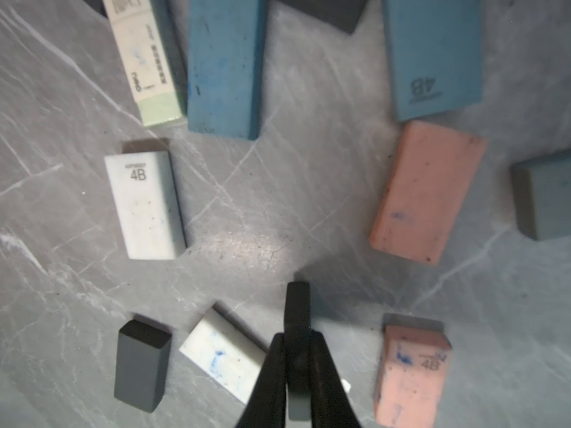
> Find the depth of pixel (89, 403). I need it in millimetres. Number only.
167
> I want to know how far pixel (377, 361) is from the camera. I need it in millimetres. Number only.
113
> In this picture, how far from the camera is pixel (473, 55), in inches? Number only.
2.6
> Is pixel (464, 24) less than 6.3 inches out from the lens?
Yes
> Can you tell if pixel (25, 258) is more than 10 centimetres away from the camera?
Yes
